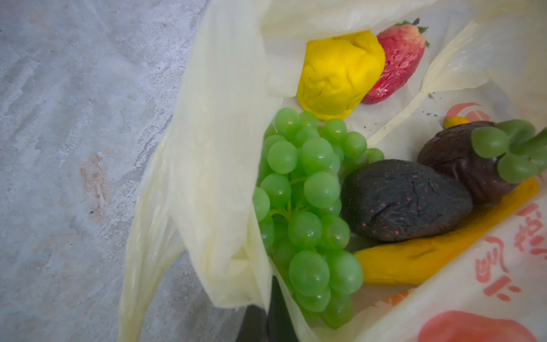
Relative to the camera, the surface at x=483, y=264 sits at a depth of 10.0 cm.
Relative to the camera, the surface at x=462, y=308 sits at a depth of 9.0 cm.
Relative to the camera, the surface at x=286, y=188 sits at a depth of 11.0 cm.
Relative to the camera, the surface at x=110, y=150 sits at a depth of 16.9 cm.
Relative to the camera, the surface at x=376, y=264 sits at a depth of 12.5 cm.
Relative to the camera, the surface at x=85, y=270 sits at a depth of 13.7 cm.
